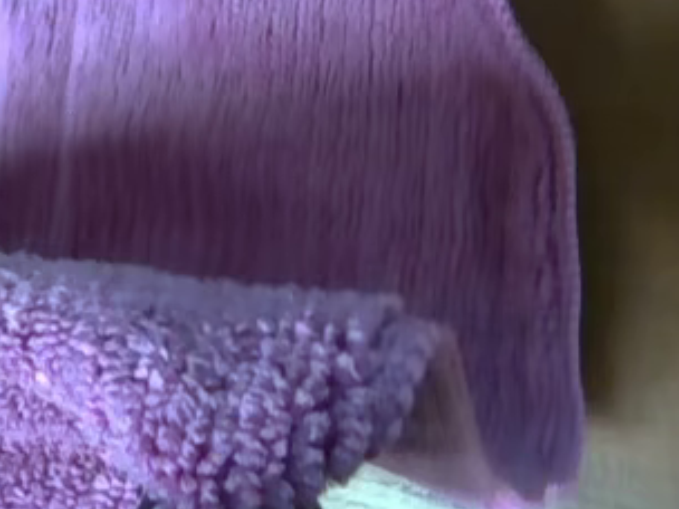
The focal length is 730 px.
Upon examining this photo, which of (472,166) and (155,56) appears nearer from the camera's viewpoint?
(472,166)

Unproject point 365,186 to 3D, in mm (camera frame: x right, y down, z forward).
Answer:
(6, -17, 181)

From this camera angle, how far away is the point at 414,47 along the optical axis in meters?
0.178

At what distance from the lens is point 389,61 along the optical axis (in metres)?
0.181

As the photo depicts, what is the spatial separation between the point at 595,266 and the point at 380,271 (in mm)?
46

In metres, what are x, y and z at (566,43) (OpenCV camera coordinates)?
(0.049, -0.046, 0.166)

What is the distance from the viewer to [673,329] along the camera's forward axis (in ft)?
0.512

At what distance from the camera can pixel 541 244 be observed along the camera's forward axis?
16.3cm

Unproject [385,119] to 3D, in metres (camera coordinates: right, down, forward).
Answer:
(0.011, -0.033, 0.181)

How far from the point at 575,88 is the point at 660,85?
0.016m

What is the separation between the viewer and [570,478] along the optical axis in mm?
163

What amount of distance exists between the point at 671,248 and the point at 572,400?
0.036m

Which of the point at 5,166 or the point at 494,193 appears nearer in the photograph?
the point at 494,193

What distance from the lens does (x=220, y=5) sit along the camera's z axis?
204 millimetres

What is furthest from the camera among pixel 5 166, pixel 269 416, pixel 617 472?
pixel 5 166

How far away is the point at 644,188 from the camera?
159 millimetres

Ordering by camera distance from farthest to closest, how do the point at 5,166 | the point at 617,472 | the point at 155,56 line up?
1. the point at 5,166
2. the point at 155,56
3. the point at 617,472

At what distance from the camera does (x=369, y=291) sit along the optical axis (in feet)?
0.583

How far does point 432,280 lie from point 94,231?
0.112 m

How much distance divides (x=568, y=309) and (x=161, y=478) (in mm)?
109

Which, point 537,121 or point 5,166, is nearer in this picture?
point 537,121

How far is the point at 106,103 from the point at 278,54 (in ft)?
0.211

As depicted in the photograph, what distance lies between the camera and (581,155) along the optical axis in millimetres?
164
